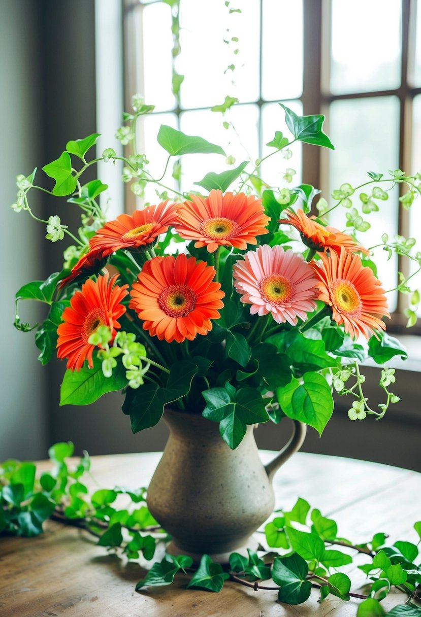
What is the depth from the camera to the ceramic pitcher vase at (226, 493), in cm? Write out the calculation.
Edge pixels: (165, 446), (302, 446)
True span parallel to the image plane ≈ 15.9 cm
Apparent span = 302 - 165 = 137 px
Focal length ≈ 650 px
Distance from the camera = focal length * true span / apparent span = 650 * 15.9 / 137 = 75.4 cm
